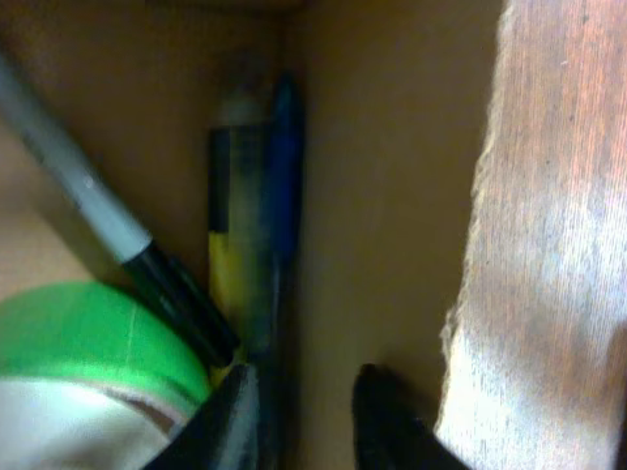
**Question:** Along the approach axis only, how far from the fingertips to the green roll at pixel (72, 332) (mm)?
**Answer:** 20 millimeters

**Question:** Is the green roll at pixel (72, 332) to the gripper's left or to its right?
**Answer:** Left

